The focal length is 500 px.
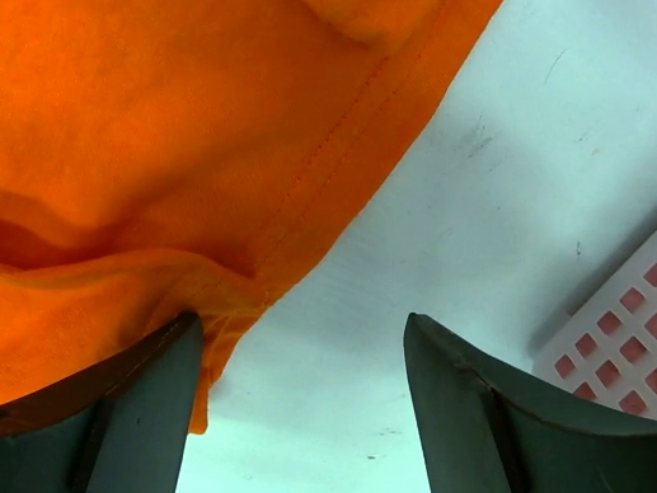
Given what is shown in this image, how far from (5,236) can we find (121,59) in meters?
0.052

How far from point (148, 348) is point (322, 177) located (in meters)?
0.059

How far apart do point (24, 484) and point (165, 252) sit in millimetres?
76

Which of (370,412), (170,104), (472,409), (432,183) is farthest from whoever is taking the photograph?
(370,412)

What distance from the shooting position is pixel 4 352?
13.1cm

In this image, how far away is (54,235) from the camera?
4.74 inches

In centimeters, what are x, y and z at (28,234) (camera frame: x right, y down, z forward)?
(-7.4, -0.3, 11.9)

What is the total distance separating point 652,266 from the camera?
0.549ft

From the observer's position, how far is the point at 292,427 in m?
0.195

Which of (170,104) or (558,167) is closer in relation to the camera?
(170,104)

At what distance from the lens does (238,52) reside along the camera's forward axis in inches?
4.44

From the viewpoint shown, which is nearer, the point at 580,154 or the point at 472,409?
the point at 472,409

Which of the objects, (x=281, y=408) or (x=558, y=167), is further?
(x=281, y=408)

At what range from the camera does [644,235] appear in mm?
186

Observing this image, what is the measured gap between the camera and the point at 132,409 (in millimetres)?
90

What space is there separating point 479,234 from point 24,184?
0.431 ft

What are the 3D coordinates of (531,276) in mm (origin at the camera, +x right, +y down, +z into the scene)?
(72, 11, 182)

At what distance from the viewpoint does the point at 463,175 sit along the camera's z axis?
0.151m

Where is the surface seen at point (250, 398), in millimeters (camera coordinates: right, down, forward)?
(-28, 55, 180)

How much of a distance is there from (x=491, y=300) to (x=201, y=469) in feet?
0.425

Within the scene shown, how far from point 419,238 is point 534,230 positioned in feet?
0.136

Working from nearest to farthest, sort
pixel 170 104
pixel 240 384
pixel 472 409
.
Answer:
pixel 472 409
pixel 170 104
pixel 240 384

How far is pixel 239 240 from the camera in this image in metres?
0.133
